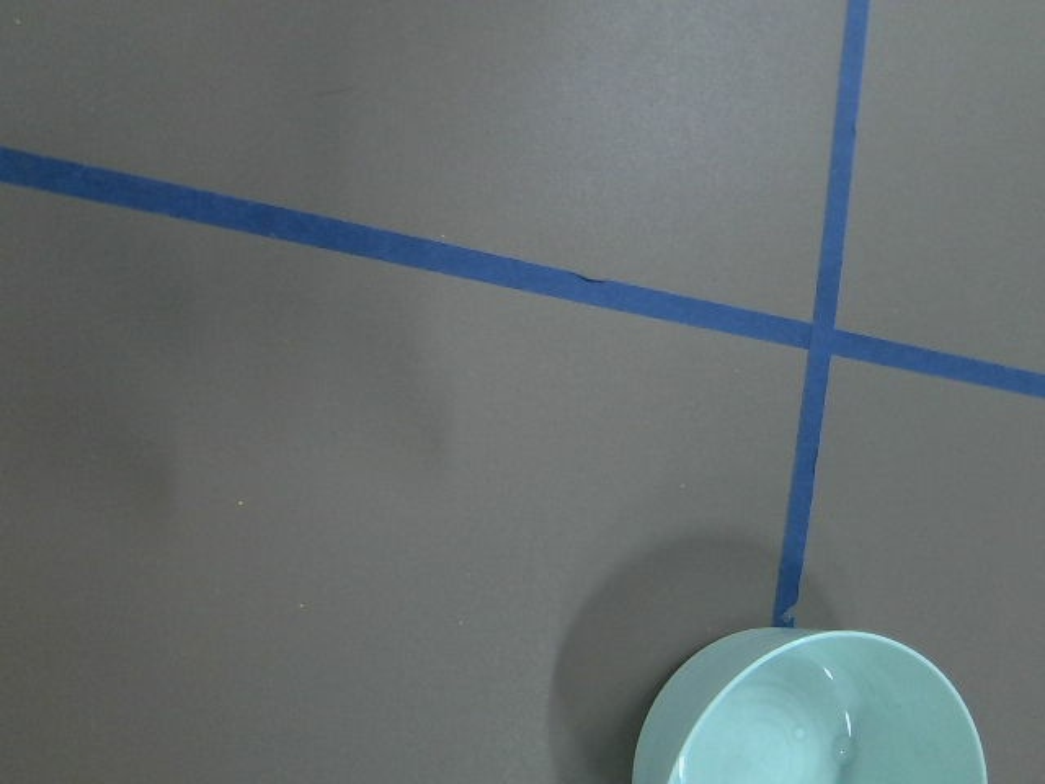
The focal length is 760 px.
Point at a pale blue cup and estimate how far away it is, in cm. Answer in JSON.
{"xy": [774, 706], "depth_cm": 27.6}
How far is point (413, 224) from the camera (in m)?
0.248
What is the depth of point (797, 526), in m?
0.284
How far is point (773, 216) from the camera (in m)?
0.282
